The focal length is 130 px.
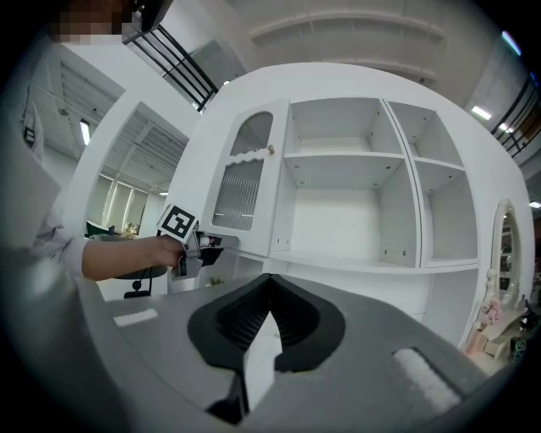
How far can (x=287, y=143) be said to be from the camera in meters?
0.429

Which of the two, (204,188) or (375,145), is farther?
(204,188)

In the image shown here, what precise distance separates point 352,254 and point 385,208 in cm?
21.8

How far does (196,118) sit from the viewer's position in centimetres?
132.0

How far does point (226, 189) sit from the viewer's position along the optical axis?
45.4 cm

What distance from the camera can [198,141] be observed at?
1143mm

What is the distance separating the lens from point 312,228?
0.530 m

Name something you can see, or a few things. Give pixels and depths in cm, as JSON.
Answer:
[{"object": "door", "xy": [241, 186], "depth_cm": 42.6}]

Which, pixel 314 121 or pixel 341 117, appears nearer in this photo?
pixel 341 117

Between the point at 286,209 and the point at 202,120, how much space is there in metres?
1.734

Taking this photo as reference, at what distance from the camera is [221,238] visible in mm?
287

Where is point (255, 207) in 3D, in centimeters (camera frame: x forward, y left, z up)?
(37.1, 4.4, 2.0)

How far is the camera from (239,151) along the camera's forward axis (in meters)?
0.470

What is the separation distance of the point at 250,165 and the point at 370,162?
397mm

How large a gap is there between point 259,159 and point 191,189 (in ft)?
2.657

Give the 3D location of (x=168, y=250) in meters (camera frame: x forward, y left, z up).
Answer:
(0.216, 0.209, -0.075)

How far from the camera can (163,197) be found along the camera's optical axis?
4.744m

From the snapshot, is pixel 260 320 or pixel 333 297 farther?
pixel 260 320
